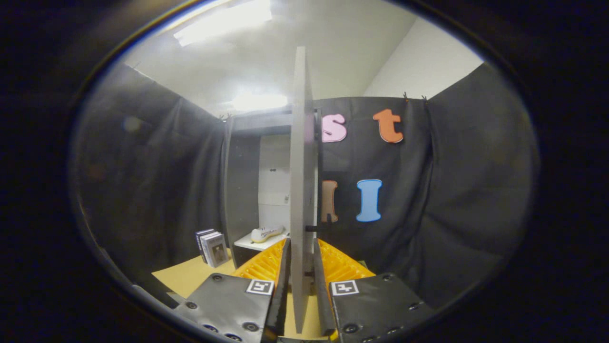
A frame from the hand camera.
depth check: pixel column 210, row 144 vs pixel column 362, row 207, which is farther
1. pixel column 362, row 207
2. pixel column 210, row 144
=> 2
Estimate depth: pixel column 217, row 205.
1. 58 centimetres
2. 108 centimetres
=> 2
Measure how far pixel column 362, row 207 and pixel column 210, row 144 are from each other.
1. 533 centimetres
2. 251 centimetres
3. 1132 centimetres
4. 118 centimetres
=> 4
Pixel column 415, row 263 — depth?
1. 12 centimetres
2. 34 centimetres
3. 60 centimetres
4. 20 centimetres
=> 3
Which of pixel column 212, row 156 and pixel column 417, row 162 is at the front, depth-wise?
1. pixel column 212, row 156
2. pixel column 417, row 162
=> 2
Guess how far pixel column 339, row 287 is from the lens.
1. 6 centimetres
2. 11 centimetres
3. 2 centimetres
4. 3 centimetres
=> 1
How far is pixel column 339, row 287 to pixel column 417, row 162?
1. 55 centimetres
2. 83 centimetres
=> 2
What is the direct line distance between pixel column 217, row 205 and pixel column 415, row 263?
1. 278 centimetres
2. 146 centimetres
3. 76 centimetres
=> 2
